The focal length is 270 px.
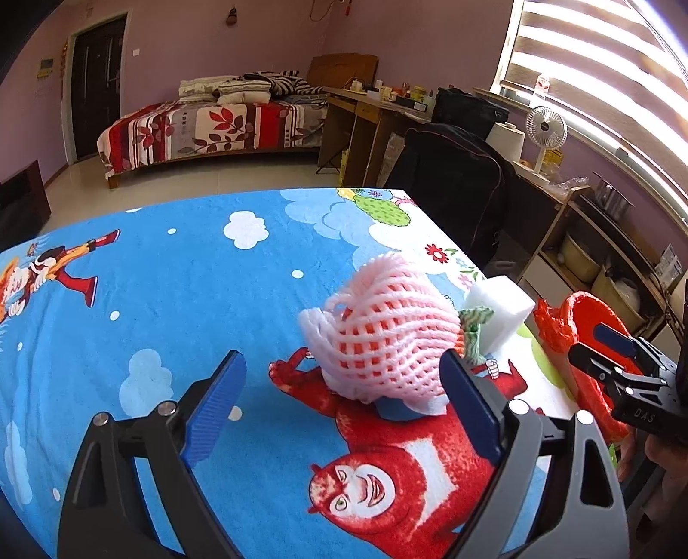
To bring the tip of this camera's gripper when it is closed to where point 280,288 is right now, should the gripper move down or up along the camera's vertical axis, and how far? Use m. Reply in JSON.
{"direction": "up", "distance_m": 0.029}

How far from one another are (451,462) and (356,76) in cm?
250.6

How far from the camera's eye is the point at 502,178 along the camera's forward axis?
0.70 metres

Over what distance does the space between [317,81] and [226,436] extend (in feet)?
10.82

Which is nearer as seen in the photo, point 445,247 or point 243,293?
point 243,293

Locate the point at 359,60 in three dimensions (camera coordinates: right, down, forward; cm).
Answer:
(14.6, -194.5, 171.0)

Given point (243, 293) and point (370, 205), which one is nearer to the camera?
point (243, 293)

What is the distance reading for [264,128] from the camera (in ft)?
5.72

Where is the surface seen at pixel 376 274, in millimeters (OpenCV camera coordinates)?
(19, -5, 148)

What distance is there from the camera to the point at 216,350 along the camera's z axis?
20.3cm

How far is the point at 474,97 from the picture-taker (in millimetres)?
769

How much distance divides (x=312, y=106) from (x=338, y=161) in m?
0.53

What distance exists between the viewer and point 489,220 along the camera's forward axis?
798mm

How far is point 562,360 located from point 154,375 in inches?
17.65

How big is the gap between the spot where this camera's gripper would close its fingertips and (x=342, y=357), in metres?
0.004

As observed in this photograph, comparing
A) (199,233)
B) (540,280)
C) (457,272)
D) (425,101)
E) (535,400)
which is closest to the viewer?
(535,400)

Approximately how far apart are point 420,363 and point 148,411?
0.21 meters

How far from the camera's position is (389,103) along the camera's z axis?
1.27m

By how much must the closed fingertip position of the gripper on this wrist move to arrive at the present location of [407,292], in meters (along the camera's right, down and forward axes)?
(0.036, -0.030, 0.012)

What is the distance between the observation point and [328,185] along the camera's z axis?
6.155ft

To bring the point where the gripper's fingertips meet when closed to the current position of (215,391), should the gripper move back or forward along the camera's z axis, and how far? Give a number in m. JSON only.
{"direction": "back", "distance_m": 0.049}

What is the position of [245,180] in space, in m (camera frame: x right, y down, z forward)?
(-0.712, -0.752, 1.748)

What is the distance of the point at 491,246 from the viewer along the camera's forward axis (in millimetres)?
888

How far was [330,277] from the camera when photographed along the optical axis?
293 millimetres

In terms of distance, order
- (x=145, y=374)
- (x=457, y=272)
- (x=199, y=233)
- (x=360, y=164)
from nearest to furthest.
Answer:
1. (x=145, y=374)
2. (x=199, y=233)
3. (x=457, y=272)
4. (x=360, y=164)

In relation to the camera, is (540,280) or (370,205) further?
(540,280)

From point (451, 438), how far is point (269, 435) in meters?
0.14
